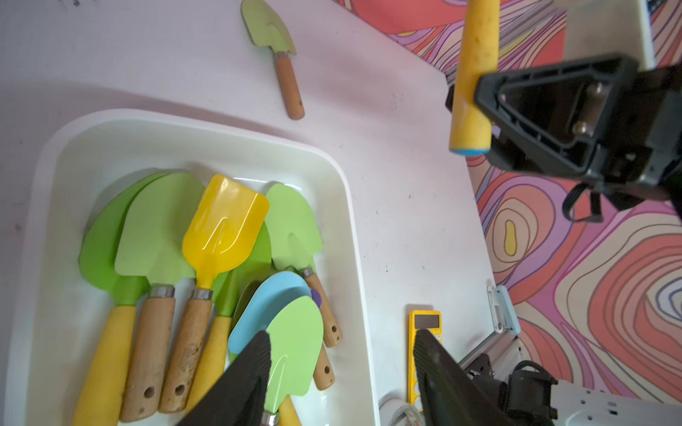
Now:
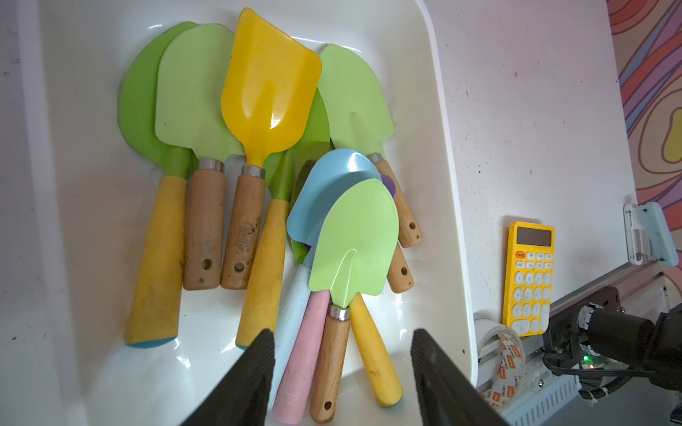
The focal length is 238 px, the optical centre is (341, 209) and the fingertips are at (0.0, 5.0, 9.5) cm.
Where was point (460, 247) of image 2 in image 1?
[367, 348]
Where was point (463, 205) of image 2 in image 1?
[375, 299]
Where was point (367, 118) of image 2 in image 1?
[302, 237]
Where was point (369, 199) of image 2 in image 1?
[301, 313]
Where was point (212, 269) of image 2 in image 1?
[153, 396]
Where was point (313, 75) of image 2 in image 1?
[261, 212]
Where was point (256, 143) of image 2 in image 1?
[208, 267]
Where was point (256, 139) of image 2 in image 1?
[207, 264]
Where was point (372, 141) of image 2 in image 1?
[305, 256]
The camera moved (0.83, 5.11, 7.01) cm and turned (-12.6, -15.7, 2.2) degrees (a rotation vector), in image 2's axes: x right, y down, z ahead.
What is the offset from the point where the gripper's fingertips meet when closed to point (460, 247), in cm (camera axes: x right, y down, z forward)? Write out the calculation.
Match in image 1: (367, 348)
Lens distortion: small, but non-square pixels can throw off triangulation
Depth ≈ 19.4 cm
Right of the camera ≈ 9.7 cm
Down from the camera ≈ 2.9 cm
From the fingertips = (right, down, depth) − fingertips = (9.7, 2.9, 19.4) − (0.0, 5.0, 9.5) = (9.7, -2.1, 9.9) cm
If I closed now, would that point be between the fingertips? no
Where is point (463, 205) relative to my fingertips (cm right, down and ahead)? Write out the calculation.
Match in image 1: (375, 299)
Lens distortion: small, but non-square pixels can throw off triangulation
Depth ≈ 29.3 cm
Right of the camera = (x − centre x) × depth ÷ focal length = (463 − 341) × 29.3 ÷ 238 = 15.0 cm
Down from the camera = (y − centre y) × depth ÷ focal length = (205 − 209) × 29.3 ÷ 238 = -0.5 cm
From the fingertips = (right, down, depth) − fingertips = (15.0, -0.5, 29.3) − (0.0, 5.0, 9.5) = (15.0, -5.5, 19.8) cm
If I closed now, would that point be between the fingertips? no
